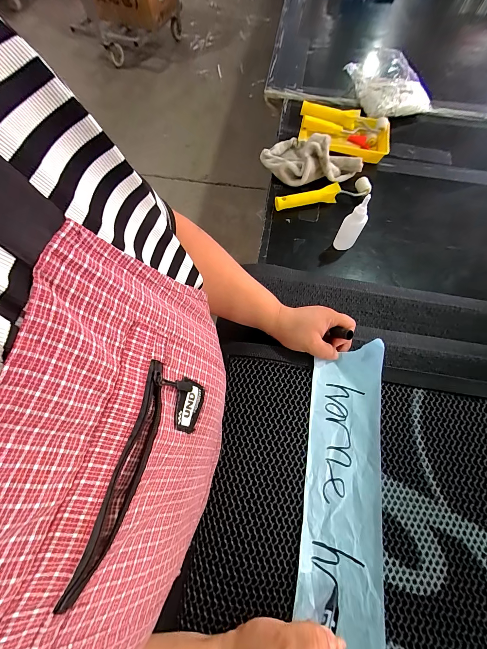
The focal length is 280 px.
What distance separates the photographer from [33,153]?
0.485 ft

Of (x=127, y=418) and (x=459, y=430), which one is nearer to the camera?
(x=127, y=418)

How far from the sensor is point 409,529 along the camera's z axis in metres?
0.354

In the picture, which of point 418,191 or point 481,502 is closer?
point 481,502

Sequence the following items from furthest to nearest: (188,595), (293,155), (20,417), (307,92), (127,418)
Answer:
(307,92)
(293,155)
(188,595)
(127,418)
(20,417)

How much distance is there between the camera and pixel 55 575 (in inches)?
5.53

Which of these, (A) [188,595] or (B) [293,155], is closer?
(A) [188,595]

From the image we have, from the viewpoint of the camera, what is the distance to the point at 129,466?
0.177m

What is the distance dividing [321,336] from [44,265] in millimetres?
336

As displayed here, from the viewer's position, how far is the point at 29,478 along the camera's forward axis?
5.34 inches

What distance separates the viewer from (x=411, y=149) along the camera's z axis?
65.2cm

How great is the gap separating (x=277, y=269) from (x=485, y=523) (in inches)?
18.29

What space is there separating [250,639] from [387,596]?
0.174 m

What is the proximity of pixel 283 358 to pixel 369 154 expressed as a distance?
516mm

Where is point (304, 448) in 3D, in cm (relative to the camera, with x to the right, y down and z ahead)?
(8.1, 16.5, 37.5)

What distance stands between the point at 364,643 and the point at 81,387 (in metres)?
0.412

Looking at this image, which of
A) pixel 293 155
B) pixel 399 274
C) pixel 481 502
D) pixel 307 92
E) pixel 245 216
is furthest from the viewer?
pixel 245 216

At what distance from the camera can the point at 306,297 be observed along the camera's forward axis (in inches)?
20.04

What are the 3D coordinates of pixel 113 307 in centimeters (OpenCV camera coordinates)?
(-8.0, -1.0, 17.3)

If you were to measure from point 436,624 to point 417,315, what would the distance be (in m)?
0.407

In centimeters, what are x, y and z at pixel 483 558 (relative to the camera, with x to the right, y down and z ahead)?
(29.3, 28.6, 34.3)

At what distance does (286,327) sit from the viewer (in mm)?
402

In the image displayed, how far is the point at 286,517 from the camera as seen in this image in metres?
0.346
